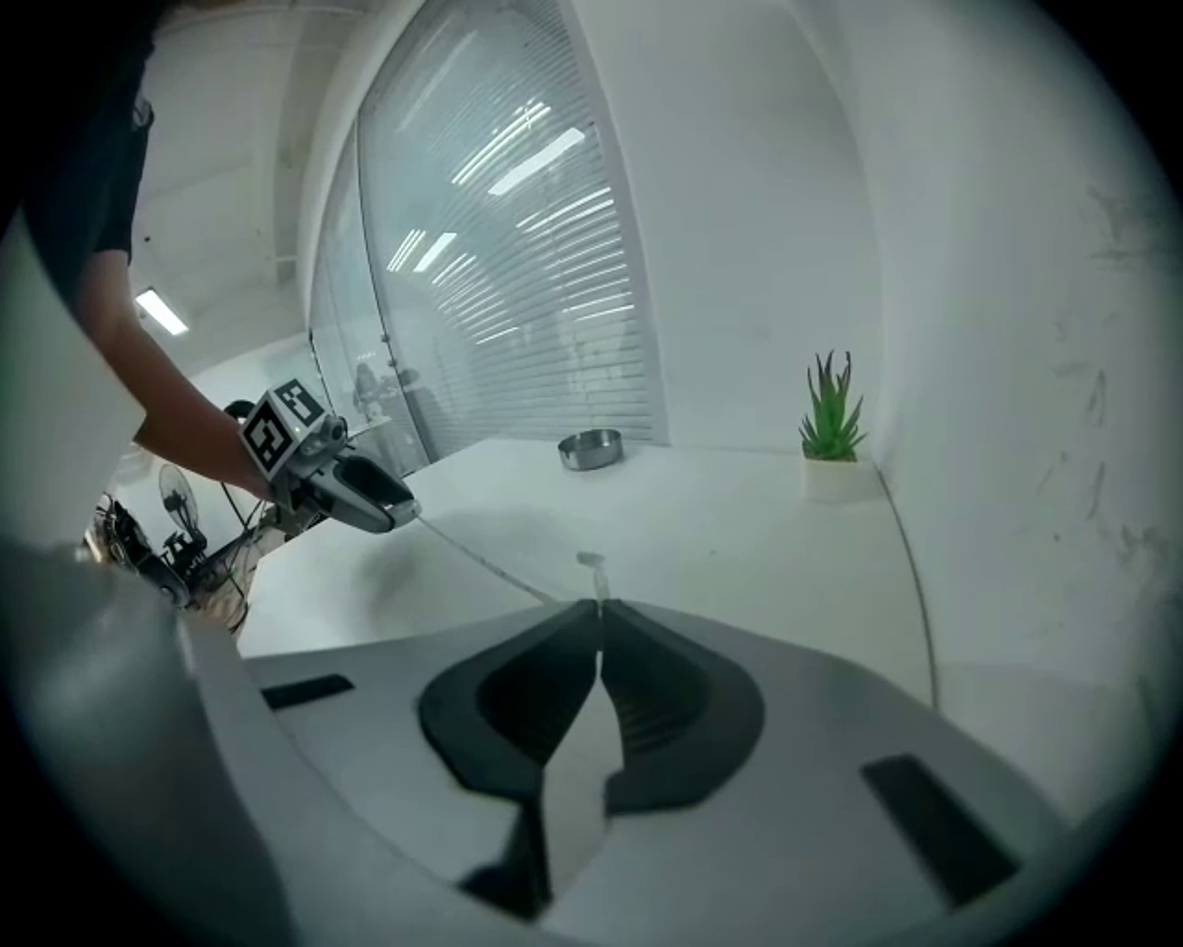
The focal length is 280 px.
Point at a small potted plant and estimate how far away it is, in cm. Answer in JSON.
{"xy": [832, 478], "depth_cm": 21.6}
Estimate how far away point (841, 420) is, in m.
0.20
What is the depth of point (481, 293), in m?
0.54
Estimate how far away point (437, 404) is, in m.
0.88
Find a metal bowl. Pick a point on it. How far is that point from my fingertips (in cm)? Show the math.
Where the fingertips would meet: pixel (583, 595), depth ≈ 10.7 cm
Metal bowl: pixel (605, 452), depth ≈ 42.6 cm
Forward = object depth − fingertip depth = 42.6 − 10.7 = 31.9 cm
Right of the fingertips ≈ 1.5 cm
Down from the fingertips ≈ -7.1 cm
Straight-line distance = √(forward² + right² + down²) = √(31.9² + 1.5² + (-7.1)²) = 32.7 cm
